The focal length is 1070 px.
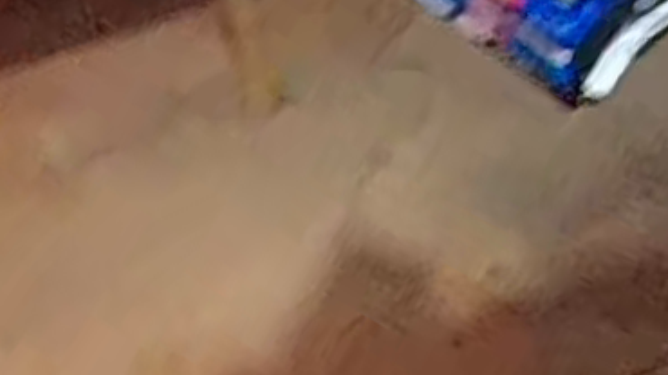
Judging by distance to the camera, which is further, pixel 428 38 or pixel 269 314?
pixel 428 38

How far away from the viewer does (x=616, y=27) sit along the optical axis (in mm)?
730

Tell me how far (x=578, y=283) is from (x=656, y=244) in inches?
2.24

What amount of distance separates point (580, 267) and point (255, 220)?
0.218m

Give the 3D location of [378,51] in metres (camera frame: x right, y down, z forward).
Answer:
(0.031, -0.097, 0.758)

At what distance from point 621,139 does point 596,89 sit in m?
0.039

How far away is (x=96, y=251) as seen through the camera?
28.61 inches

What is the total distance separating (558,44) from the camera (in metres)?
0.728

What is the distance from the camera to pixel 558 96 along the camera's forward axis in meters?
0.758

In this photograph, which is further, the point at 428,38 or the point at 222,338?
the point at 428,38

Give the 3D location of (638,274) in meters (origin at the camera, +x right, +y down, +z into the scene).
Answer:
(0.199, 0.057, 0.703)

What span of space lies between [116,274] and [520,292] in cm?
27.0

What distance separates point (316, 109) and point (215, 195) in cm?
9.2

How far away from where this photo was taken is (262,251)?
712 millimetres

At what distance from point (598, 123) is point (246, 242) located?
0.834ft

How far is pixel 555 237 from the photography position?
0.717 meters

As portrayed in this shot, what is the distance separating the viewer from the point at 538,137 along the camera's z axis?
29.16 inches

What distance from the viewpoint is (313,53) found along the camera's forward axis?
0.750 meters

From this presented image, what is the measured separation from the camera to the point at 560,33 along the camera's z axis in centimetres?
72.8

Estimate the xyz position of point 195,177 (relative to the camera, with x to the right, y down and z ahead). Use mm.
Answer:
(-94, -7, 728)
